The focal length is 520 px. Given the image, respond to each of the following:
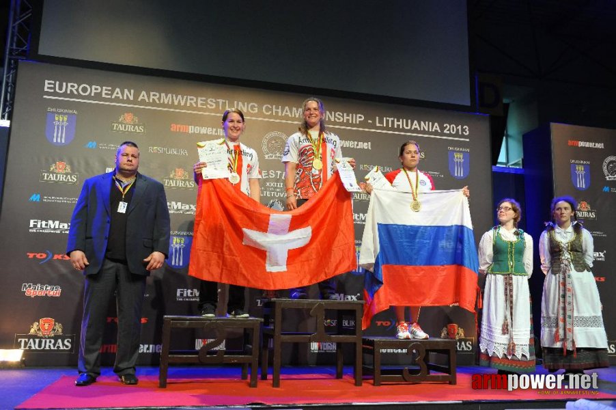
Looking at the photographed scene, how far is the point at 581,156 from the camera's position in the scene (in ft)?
20.0

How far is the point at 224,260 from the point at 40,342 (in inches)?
76.2

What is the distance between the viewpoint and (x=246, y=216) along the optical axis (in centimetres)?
384

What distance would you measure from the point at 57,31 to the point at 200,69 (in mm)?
1345

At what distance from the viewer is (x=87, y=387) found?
3.34 m

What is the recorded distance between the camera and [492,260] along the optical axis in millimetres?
4297

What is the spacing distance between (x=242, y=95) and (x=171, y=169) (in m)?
1.02

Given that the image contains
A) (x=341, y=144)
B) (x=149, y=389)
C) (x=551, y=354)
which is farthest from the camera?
(x=341, y=144)

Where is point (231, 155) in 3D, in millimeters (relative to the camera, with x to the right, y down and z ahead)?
(-584, -377, 3980)

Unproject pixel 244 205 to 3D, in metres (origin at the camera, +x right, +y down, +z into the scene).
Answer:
(-0.47, 0.00, 3.84)

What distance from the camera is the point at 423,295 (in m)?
4.03

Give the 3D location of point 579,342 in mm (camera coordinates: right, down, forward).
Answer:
(2225, 1122, 4289)

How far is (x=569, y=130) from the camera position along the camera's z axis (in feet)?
20.0

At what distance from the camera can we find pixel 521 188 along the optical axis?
21.2 ft

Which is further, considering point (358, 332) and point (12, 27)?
point (12, 27)

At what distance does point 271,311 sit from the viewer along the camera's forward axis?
3.93 metres

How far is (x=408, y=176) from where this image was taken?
14.0 ft

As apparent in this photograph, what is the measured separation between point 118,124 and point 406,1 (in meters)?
3.49

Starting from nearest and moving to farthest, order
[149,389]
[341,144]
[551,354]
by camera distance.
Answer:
[149,389] → [551,354] → [341,144]

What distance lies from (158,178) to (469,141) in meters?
3.32

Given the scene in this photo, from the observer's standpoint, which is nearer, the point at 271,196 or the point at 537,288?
the point at 271,196

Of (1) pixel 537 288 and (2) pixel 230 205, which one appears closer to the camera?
(2) pixel 230 205

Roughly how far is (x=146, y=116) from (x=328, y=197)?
6.76ft
